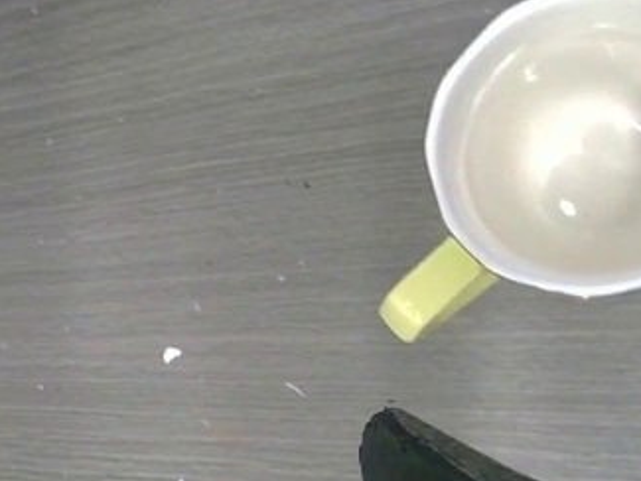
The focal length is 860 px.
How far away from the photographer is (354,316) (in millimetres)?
385

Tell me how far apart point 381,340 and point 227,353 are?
2.88 inches

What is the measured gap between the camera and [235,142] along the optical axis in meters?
0.41

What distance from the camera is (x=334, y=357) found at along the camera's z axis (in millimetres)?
387

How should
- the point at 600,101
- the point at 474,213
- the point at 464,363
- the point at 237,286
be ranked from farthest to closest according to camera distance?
the point at 237,286 → the point at 464,363 → the point at 600,101 → the point at 474,213

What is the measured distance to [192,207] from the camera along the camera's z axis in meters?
0.41

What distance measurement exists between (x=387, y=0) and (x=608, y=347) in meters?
0.17

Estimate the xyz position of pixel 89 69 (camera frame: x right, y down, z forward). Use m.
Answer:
(-0.118, -0.088, 0.432)

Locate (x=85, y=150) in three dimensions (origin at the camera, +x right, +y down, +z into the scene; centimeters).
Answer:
(-12.0, -4.7, 43.1)

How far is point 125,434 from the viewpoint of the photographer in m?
0.42

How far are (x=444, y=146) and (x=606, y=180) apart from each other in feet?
0.37

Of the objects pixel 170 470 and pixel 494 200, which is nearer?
pixel 494 200

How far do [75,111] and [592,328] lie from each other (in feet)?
0.86

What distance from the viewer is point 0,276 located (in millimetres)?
447

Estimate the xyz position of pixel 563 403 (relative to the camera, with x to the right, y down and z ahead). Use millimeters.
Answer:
(93, 65, 358)

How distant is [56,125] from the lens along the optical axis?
43.8 cm

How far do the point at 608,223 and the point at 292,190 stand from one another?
0.418 feet

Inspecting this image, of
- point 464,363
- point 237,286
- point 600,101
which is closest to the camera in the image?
point 600,101

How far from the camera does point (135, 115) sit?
16.65 inches

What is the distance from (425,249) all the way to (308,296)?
54mm

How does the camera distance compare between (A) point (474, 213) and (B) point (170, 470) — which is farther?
(B) point (170, 470)

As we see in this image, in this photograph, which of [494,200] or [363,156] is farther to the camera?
[363,156]

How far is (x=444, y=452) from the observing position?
0.394 ft
